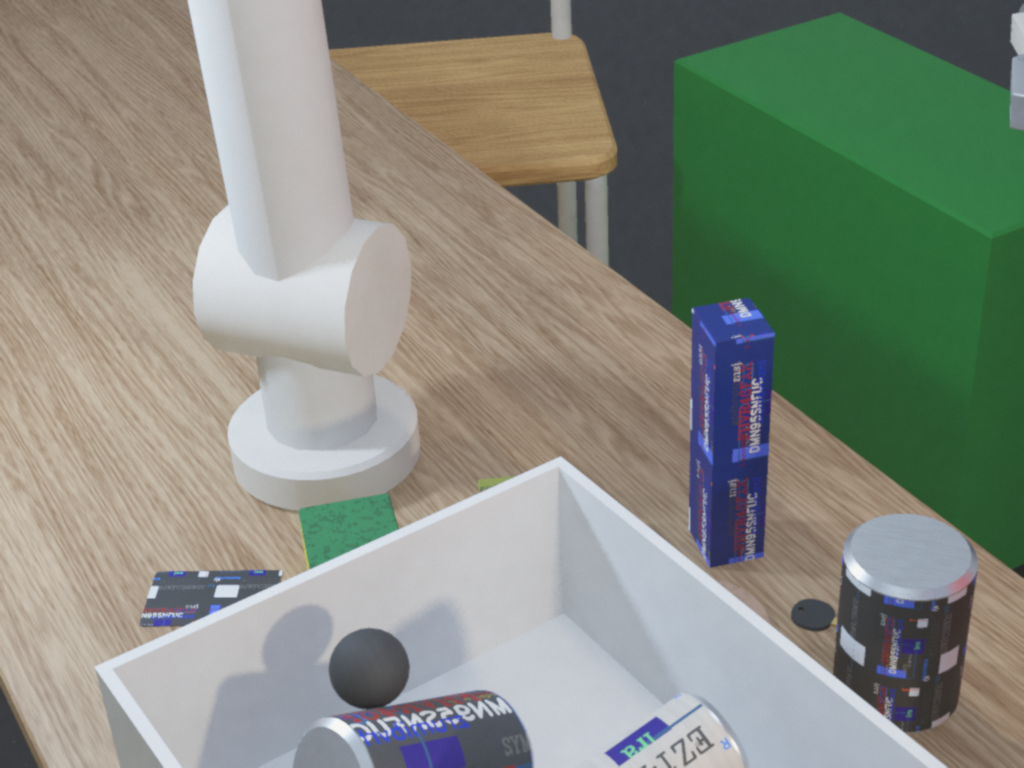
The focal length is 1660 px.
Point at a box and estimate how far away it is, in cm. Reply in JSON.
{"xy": [729, 430], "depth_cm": 103.4}
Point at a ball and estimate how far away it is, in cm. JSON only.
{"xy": [369, 668], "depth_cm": 85.9}
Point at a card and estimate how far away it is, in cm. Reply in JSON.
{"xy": [200, 594], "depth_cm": 109.4}
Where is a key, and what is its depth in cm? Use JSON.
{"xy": [813, 615], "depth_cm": 104.6}
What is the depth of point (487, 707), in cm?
88.2
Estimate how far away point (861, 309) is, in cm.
197.4
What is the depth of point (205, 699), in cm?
91.4
